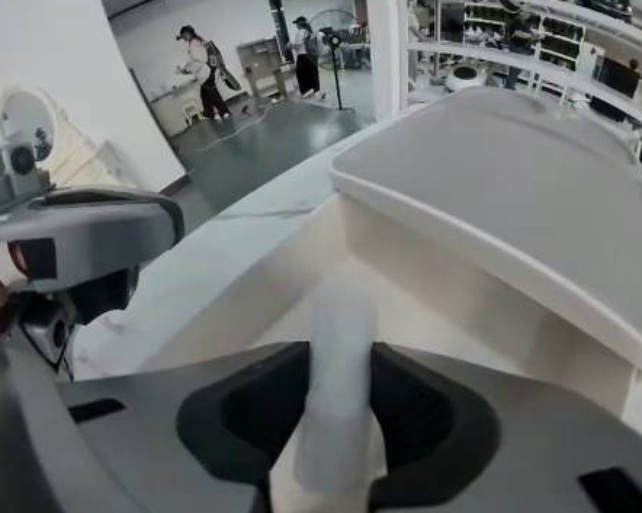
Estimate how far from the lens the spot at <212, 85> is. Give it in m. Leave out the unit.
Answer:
3.11
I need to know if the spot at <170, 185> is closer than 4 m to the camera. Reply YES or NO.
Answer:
YES
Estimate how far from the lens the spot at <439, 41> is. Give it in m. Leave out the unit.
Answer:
1.24
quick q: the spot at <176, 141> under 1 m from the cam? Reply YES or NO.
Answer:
NO
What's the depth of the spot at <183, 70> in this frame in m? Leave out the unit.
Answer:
2.92
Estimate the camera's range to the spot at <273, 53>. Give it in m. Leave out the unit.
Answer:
3.61
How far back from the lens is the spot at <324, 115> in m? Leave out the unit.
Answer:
2.39
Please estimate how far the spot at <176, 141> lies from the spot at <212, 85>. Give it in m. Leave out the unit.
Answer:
1.21
